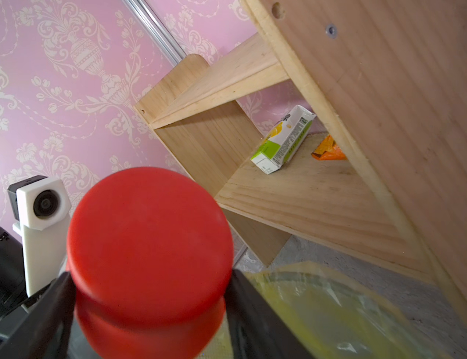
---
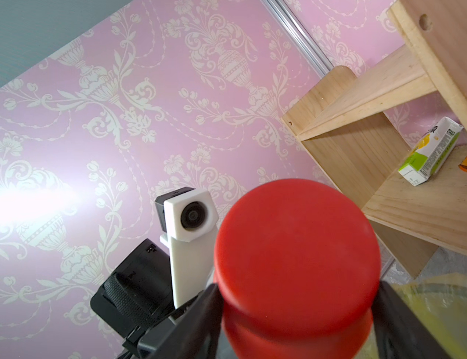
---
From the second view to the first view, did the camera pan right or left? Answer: Right
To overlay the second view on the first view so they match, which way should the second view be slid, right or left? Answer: Left
